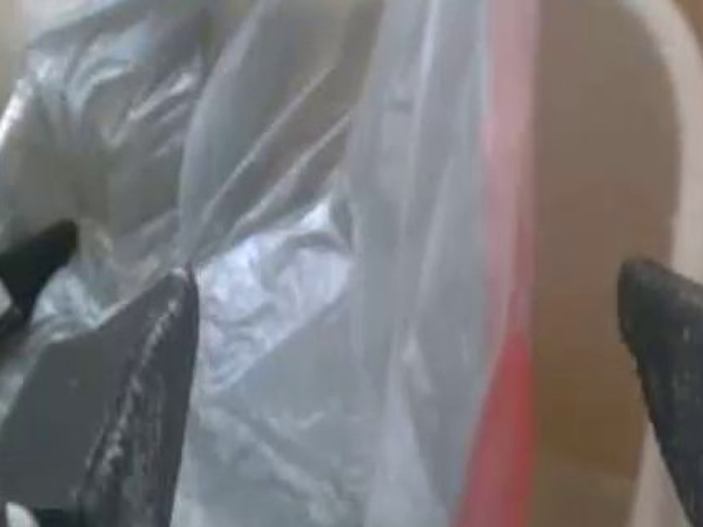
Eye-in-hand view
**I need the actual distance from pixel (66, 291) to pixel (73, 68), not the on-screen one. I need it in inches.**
Roughly 2 inches

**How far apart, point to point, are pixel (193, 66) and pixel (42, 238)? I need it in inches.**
Roughly 3 inches

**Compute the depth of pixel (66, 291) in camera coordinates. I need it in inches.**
Roughly 10 inches

